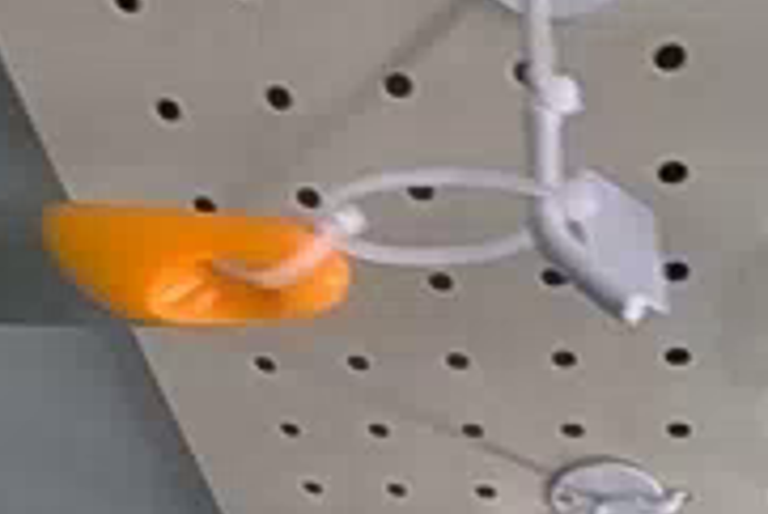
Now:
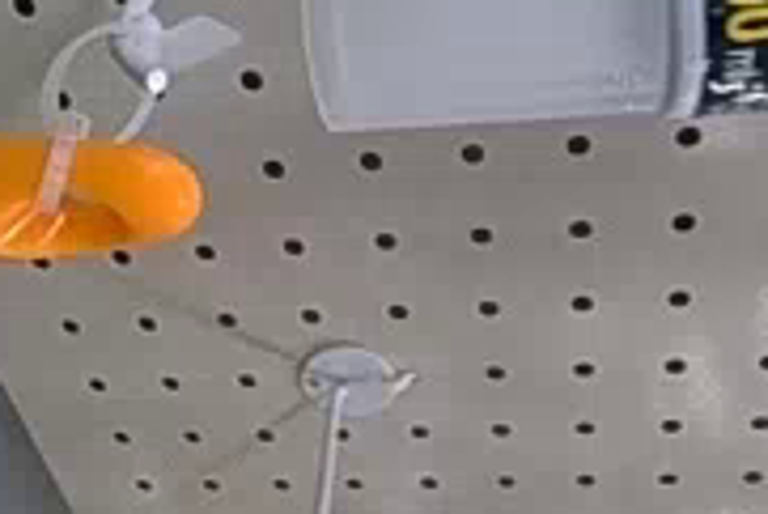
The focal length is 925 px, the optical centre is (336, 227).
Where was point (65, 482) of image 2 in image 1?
out of view
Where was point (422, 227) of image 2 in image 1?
[724, 342]
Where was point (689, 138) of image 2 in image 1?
out of view
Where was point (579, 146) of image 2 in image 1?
out of view
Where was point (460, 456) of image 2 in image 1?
out of view
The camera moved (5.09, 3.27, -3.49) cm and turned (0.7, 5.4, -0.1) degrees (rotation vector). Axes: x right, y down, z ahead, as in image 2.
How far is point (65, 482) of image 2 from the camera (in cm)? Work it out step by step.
In image 1: out of view, so can't triangulate
Estimated depth ~ 37.7 cm
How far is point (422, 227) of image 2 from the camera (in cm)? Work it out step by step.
In image 1: (724, 342)
Lens distortion: small
Without the rotation = (724, 342) rotated by (-0.7, -5.4, 0.1) degrees = (625, 350)
Parallax in x = 625 - 422 = 203 px
Pixels from centre = 625 - 336 = 289 px
Depth = (focal length * move right - pixels from centre * move ahead) / parallax = (925 * 5.09 - 289 * (-3.49)) / 203 = (4708.25 - (-1008.61)) / 203 = 5716.86 / 203 = 28.2 cm
